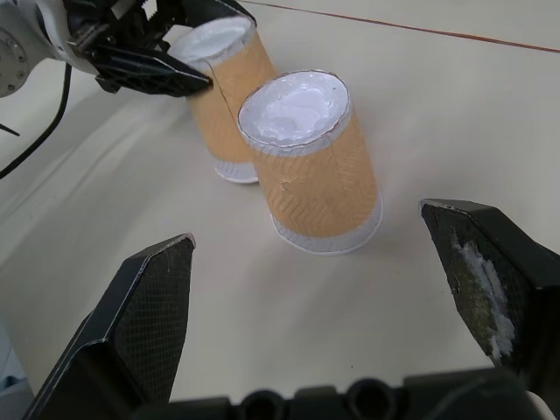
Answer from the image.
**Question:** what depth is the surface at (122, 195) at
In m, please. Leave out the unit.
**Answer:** 0.270

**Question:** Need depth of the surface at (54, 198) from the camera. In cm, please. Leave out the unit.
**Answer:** 28.5

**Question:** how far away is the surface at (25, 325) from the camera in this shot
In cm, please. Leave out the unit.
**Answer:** 22.2

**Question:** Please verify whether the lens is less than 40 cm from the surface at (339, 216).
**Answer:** yes

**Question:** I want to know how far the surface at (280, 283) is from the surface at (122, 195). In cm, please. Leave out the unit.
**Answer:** 15.4

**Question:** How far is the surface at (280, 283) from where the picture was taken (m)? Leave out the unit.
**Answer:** 0.193

